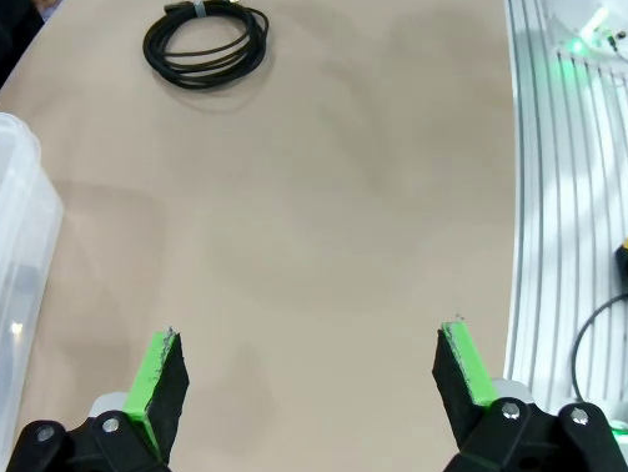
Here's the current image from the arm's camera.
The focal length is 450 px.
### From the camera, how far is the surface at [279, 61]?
45.7 centimetres

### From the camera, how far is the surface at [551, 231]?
55.7 centimetres

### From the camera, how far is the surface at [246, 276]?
36.9 centimetres

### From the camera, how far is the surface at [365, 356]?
34.8 centimetres

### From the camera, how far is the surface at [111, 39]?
46.8 centimetres

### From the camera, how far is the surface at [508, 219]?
39.7 centimetres

